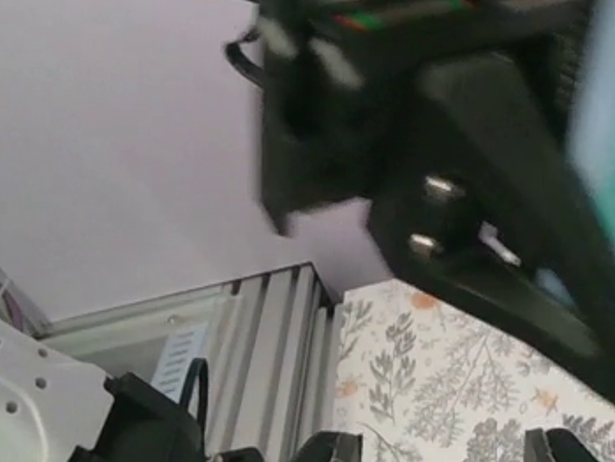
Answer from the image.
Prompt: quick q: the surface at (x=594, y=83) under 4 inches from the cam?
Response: No.

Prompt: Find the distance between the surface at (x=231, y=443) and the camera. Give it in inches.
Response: 22.8 inches.

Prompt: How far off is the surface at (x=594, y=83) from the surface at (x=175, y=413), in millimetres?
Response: 343 millimetres.

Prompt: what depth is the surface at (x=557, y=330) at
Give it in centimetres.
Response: 16.0 centimetres.

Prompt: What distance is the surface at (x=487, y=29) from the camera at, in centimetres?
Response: 15.7 centimetres.

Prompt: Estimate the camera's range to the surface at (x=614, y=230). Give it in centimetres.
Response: 14.3 centimetres.

